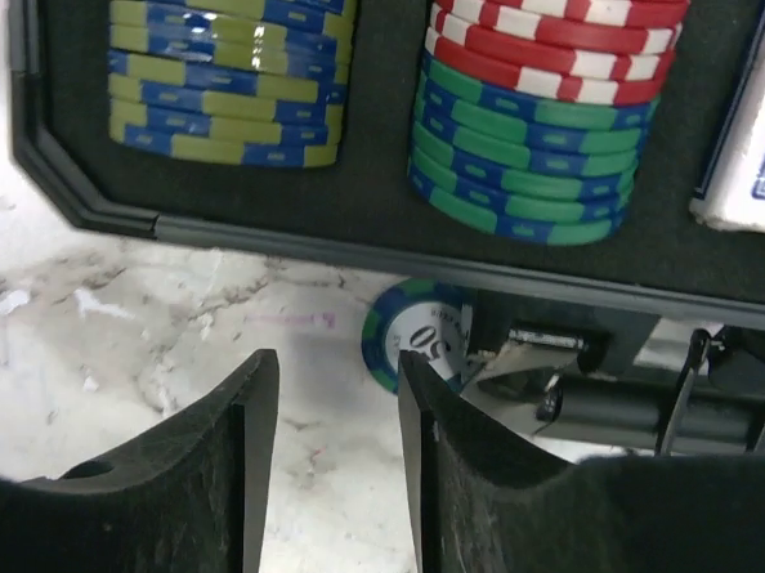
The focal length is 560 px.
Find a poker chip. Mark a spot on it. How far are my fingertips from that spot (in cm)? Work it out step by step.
Where the fingertips would meet: at (340, 362), depth ≈ 14.9 cm
Poker chip: at (582, 63), depth ≈ 7.8 cm
Ahead = object depth - fingertip depth = 7.8 - 14.9 = -7.1 cm
Right of the fingertips ≈ 3.6 cm
Down from the fingertips ≈ -5.1 cm
Total distance = √(ahead² + right² + down²) = √((-7.1)² + 3.6² + (-5.1)²) = 9.5 cm
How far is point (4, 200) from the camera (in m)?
0.153
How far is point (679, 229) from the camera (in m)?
0.101
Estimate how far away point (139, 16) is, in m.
0.078
